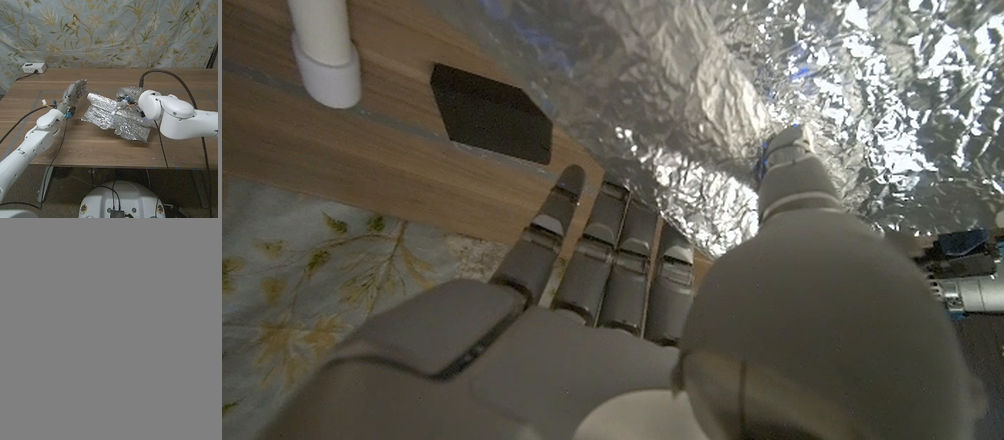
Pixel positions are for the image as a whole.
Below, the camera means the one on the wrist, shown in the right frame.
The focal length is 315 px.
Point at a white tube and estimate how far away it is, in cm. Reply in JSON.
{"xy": [323, 46], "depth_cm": 21.1}
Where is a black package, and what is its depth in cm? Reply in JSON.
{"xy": [489, 112], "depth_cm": 26.5}
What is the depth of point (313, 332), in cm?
43.4
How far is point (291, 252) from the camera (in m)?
0.457
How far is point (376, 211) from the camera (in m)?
0.499
